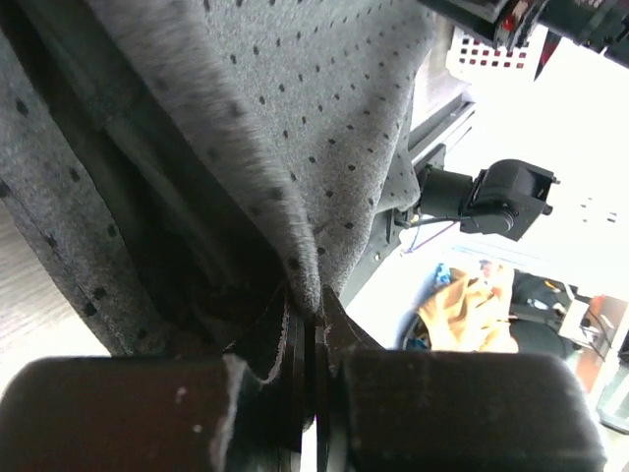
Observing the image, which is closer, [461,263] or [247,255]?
[247,255]

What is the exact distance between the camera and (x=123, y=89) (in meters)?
0.121

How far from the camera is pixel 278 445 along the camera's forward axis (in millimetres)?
63

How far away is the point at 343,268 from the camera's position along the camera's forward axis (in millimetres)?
192

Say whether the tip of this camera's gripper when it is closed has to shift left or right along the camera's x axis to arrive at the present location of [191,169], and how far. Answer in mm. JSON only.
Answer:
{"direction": "left", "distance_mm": 40}

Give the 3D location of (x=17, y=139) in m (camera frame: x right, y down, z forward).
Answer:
(-0.081, -0.027, 0.103)

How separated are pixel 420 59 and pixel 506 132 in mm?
481

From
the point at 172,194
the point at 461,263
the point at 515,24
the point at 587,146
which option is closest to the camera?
the point at 172,194

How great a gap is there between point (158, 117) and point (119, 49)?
2.2 cm

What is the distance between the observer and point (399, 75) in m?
0.295

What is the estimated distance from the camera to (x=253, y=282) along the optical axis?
15.0 cm

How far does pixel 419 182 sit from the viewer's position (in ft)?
1.582

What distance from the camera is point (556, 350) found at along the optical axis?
1109mm

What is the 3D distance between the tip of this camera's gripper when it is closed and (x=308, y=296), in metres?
0.035

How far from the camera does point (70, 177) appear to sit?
0.119 metres

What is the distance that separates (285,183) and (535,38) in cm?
41.3

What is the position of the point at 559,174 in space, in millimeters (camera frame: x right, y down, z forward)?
(451, -117, 706)

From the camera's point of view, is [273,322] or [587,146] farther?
[587,146]

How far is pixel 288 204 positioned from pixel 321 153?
0.366 feet

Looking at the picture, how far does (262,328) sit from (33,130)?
0.087 m

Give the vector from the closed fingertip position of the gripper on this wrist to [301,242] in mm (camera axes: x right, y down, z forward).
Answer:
(-1, -17, -26)

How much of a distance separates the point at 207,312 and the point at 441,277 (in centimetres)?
73.6

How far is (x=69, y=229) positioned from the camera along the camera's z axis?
0.385ft

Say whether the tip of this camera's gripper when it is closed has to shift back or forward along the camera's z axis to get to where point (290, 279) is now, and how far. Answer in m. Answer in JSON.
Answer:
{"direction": "back", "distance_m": 0.028}

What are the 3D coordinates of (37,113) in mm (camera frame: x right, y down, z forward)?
(-80, -36, 109)

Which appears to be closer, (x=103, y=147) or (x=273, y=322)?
(x=273, y=322)

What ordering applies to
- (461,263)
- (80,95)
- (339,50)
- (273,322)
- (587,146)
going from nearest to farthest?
(273,322) → (80,95) → (339,50) → (587,146) → (461,263)
